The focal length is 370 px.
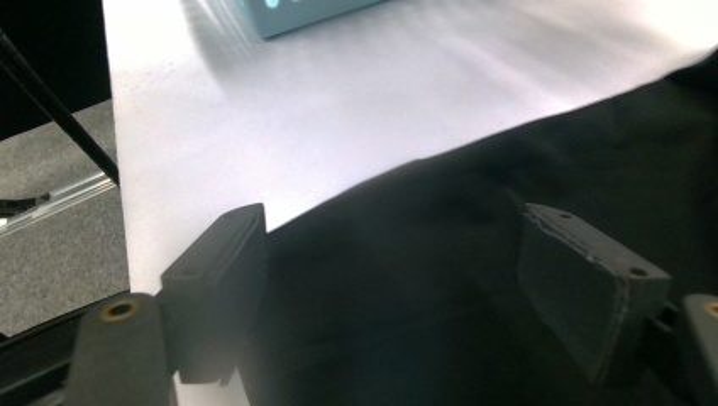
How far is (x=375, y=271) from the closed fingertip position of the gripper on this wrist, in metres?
0.030

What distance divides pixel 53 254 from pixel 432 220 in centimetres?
119.4

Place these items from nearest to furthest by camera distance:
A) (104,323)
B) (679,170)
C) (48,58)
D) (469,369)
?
(104,323)
(469,369)
(679,170)
(48,58)

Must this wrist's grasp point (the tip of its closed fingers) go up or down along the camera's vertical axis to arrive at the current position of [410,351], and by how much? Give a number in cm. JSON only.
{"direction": "down", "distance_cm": 4.2}

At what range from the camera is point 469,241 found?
14.0 cm

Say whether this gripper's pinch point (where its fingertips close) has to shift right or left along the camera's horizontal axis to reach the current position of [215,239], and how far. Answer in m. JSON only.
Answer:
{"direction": "left", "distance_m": 0.040}

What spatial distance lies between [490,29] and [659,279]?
198mm

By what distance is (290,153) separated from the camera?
0.175 metres

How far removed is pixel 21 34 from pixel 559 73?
1437 millimetres

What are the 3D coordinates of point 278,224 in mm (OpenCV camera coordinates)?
(-33, 9, 152)

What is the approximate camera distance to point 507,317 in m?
0.123

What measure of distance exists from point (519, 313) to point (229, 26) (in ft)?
0.811

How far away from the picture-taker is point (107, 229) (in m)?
1.008

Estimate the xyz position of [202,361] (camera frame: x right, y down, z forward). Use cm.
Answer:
(-2.7, 2.8, 6.4)

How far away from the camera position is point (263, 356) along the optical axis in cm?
12.3

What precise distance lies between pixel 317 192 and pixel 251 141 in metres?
0.049

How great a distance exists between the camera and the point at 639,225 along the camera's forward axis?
13.6 centimetres

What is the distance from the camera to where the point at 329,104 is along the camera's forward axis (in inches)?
7.63

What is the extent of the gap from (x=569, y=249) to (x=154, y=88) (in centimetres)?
22.9

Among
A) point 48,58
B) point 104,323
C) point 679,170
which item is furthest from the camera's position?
point 48,58

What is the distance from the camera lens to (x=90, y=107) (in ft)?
4.189

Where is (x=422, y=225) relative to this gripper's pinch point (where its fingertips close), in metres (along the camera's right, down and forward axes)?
(0.016, 0.003, 0.032)

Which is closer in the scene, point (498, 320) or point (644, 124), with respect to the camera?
point (498, 320)

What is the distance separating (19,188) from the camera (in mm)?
1132

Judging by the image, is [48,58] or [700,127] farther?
[48,58]

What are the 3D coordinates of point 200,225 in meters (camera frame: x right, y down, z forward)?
(-0.066, 0.010, 0.155)

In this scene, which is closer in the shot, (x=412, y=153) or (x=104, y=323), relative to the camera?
(x=104, y=323)
